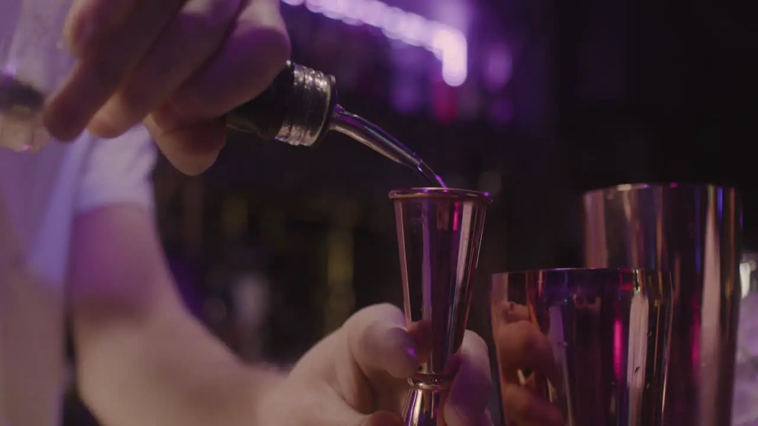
Prompt: What is the distance between the camera and the metal pour spout?
Options: 72cm | 37cm
Response: 37cm

Prompt: So how far is the metal pour spout near [314, 116] from the metal jigger near [437, 283]?
Options: 9cm | 5cm | 2cm | 19cm
Response: 9cm

Prompt: Can you tell how far the metal jigger near [437, 283] is from the camera?
Options: 67cm | 34cm | 17cm
Response: 34cm

Prompt: Estimate the distance between the camera and the spot at pixel [456, 299].
Options: 62cm | 111cm | 35cm
Response: 35cm

